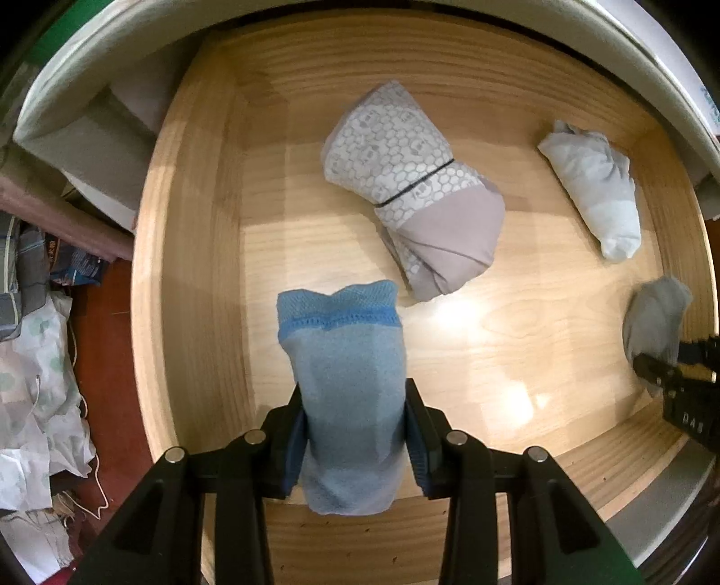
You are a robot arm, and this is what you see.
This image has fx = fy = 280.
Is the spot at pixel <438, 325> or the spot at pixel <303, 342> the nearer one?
The spot at pixel <303, 342>
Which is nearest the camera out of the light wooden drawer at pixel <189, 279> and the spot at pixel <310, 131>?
The light wooden drawer at pixel <189, 279>
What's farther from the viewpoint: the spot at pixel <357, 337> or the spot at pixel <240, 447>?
The spot at pixel <357, 337>
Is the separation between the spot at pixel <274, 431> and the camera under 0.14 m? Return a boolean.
True
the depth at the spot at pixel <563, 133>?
About 0.120 m
